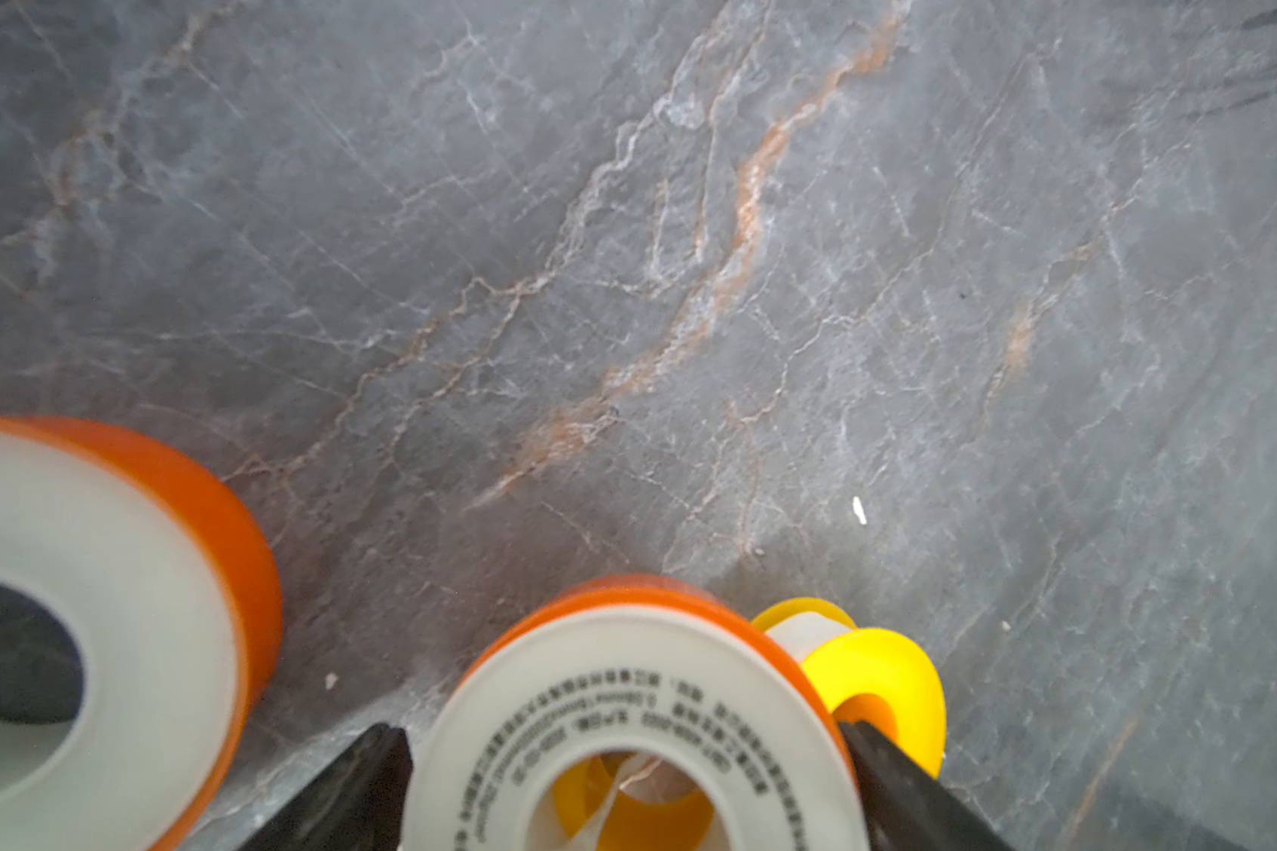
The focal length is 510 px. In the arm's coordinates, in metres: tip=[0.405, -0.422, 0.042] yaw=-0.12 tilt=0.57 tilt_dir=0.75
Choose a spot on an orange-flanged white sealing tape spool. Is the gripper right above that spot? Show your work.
Orange-flanged white sealing tape spool: at (634, 690)
Spot straight below the gripper: (569, 671)
Offset right in the image ≈ -0.005 m (measured parallel to the ground, though from here the point appears right of the landing spot)
Offset up in the image ≈ 0.020 m (measured parallel to the ground, though from here the point appears below the landing spot)
Image right, in the arm's axes = (cos(yaw), sin(yaw)) = (cos(-0.12), sin(-0.12)) = (0.993, -0.120)
Image up, in the arm's axes = (-sin(yaw), cos(yaw)) = (0.120, 0.993)
Move = offset right × image right + offset up × image up = -0.005 × (0.993, -0.120) + 0.020 × (0.120, 0.993) = (-0.003, 0.020) m
New position = tip + move = (0.405, -0.422) + (-0.003, 0.020) = (0.402, -0.402) m
Distance to move = √((-0.003)² + 0.020²) = 0.02022 m
Lined up (within 0.02 m)? 0.02022 ≥ 0.02, so no
